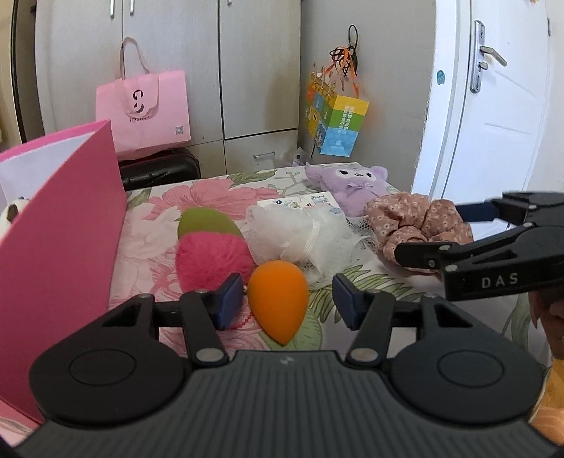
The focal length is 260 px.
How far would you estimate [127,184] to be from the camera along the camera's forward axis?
68.2 centimetres

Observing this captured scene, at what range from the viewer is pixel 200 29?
2.367 feet

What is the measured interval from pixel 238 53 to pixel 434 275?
97.6 centimetres

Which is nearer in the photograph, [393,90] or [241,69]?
[393,90]

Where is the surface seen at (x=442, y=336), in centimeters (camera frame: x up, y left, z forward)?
(-3.4, -4.6, 6.1)

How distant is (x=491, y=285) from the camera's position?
0.093m

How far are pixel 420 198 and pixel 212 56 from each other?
904 mm

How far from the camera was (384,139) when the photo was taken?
2.261ft

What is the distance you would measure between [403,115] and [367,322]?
2.191ft

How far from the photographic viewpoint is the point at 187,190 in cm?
32.0

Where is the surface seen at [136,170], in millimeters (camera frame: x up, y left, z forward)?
(148, 456, 711)

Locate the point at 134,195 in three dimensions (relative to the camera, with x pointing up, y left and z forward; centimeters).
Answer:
(3.0, 19.9, 30.8)

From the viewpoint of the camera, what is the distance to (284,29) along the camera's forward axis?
864mm

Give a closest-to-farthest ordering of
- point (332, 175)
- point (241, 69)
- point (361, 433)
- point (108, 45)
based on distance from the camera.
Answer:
point (361, 433), point (332, 175), point (108, 45), point (241, 69)

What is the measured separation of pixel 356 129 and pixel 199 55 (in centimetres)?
61.0

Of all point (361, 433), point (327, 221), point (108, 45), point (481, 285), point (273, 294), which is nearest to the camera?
point (361, 433)

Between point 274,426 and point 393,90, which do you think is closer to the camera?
point 274,426

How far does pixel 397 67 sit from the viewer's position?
1.863 feet

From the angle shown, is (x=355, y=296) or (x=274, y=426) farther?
(x=355, y=296)

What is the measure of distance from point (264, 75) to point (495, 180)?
1.008 metres

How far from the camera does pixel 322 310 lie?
0.583 feet

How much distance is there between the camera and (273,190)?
32.5 centimetres

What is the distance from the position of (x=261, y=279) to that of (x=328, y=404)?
116 millimetres
